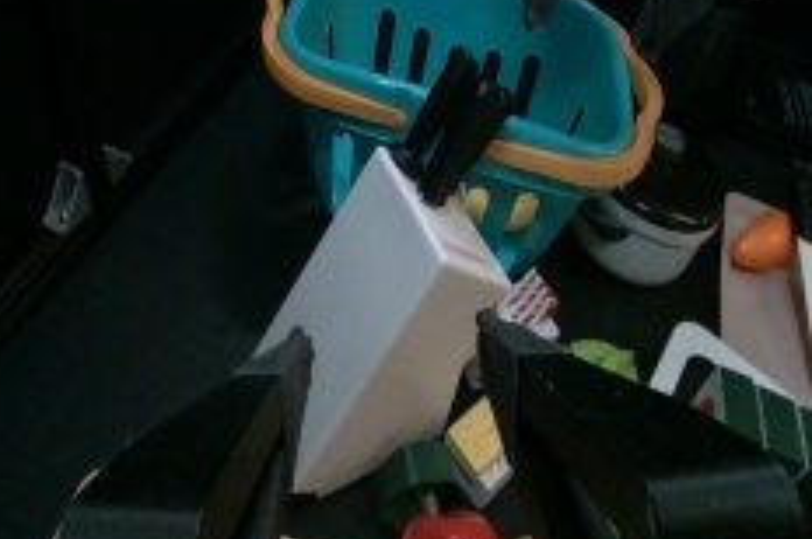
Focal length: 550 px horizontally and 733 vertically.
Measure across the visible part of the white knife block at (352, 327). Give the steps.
Actual span ~ 9.9 cm
Opposite edges: (293, 292), (452, 387)
Span in pixels = sqrt((452 - 293)**2 + (387 - 292)**2) = 185 px
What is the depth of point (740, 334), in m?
0.435
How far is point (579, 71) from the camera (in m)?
0.436
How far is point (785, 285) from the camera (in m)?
0.476
